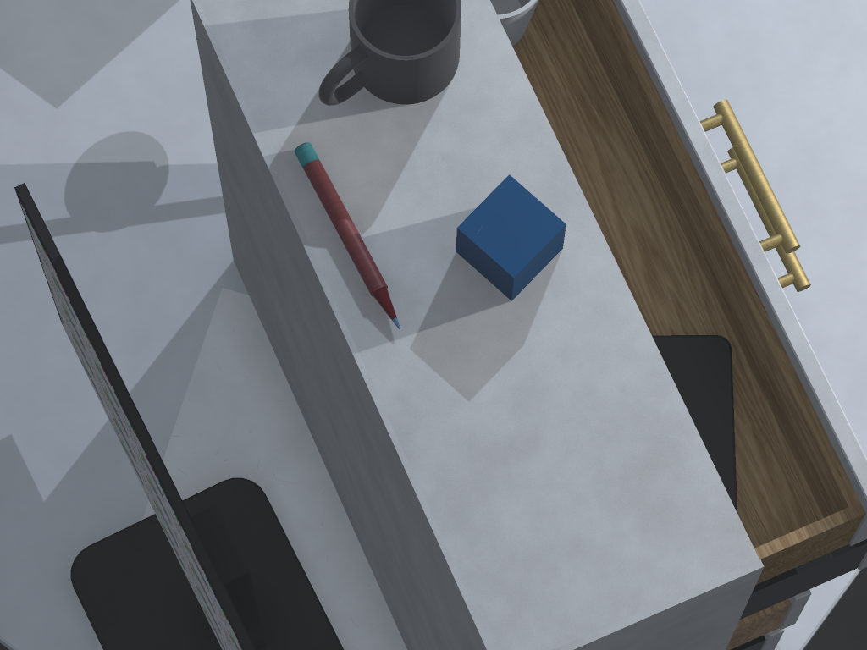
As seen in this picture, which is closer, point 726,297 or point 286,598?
point 726,297

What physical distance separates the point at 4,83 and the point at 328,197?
2.341 ft

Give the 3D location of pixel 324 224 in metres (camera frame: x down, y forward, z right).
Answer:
(-0.065, 2.123, -0.070)

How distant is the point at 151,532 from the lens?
2633mm

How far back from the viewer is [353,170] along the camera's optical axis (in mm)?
2134

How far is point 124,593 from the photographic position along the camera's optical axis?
261.9 cm

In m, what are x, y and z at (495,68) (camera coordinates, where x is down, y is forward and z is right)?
(-0.168, 2.155, 0.041)

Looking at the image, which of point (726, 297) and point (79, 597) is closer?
point (726, 297)

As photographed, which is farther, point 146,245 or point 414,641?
point 146,245

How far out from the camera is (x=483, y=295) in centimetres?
210.9

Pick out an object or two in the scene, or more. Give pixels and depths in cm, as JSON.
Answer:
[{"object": "mug", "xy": [397, 51], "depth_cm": 215.4}, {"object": "marker", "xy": [345, 228], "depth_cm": 210.9}]

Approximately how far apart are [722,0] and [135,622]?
0.72 m

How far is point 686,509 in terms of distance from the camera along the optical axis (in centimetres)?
206.9

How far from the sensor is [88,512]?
264.8 centimetres

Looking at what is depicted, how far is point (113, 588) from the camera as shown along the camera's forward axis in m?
2.62

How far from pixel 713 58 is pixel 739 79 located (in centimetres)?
2.9

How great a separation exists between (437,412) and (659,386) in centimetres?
14.2

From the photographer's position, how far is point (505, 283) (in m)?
2.09
